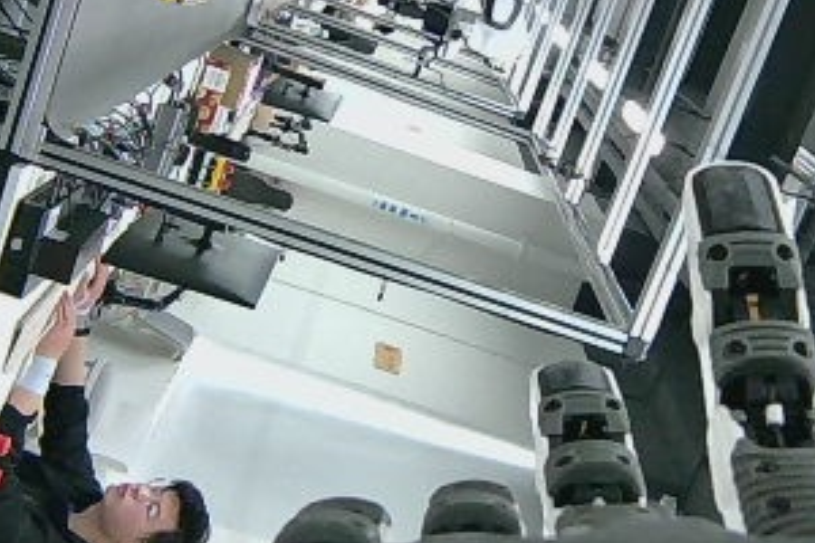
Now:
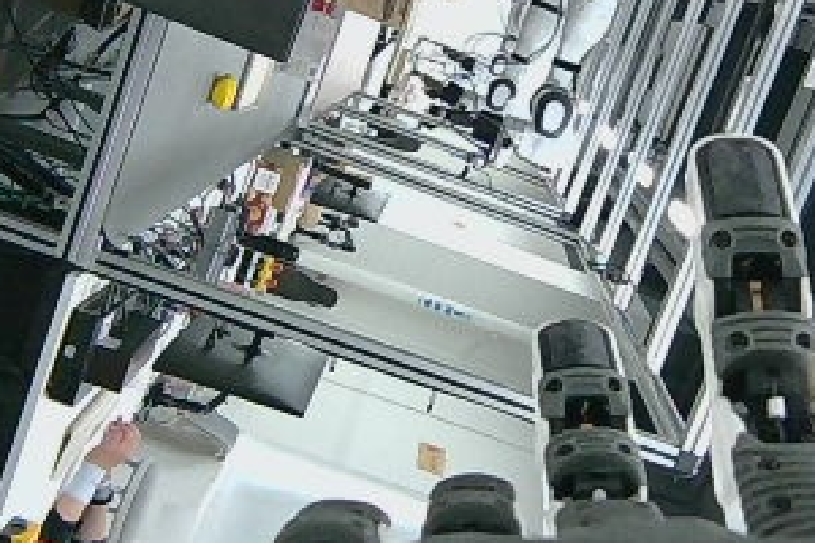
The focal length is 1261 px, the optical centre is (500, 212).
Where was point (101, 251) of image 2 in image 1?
[46, 142]
